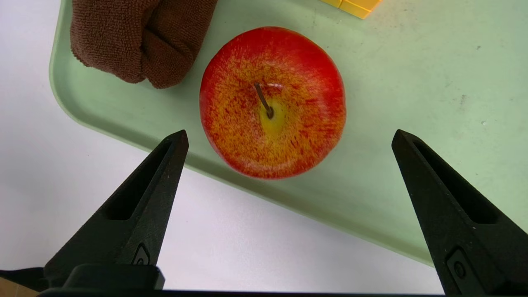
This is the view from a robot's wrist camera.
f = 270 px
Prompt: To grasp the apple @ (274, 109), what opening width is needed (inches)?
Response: My estimate is 2.7 inches.

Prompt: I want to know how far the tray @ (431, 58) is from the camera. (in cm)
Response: It's roughly 17.2 centimetres from the lens.

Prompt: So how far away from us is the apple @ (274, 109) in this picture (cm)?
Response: Roughly 12.8 centimetres.

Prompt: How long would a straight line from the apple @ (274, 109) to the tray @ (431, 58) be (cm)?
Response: Straight line: 12.0 centimetres.

